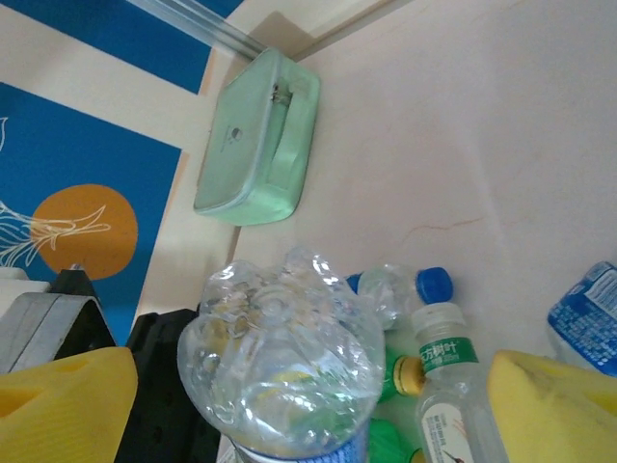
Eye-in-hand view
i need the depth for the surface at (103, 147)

0.632 m

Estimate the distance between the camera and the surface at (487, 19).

0.374 m

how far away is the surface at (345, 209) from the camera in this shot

0.479 m

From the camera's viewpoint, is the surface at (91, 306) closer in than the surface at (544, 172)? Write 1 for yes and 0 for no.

1

